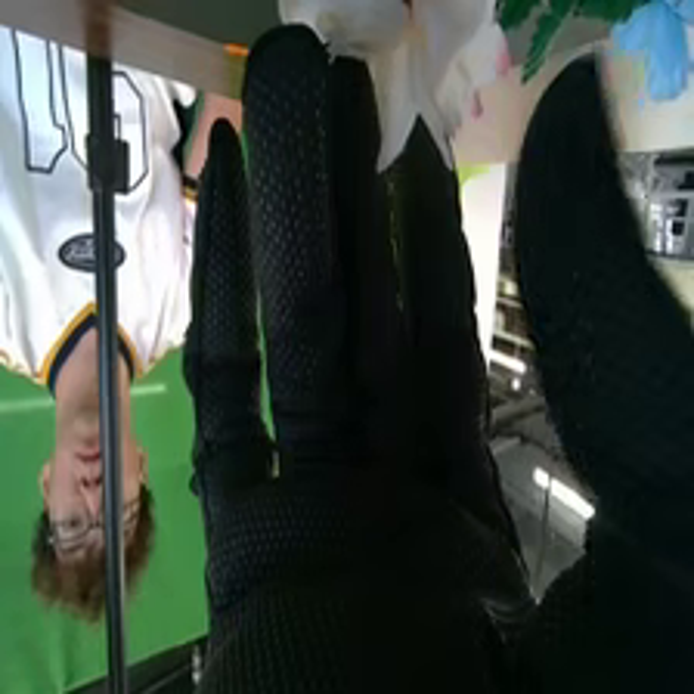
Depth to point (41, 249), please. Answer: 60 cm
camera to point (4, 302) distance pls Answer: 60 cm
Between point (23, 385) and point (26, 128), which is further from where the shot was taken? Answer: point (23, 385)
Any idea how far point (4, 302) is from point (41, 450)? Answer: 52 cm
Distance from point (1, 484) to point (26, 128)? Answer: 71 cm
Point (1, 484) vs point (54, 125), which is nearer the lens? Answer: point (54, 125)
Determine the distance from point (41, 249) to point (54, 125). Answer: 12 cm
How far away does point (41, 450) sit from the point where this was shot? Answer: 98 cm
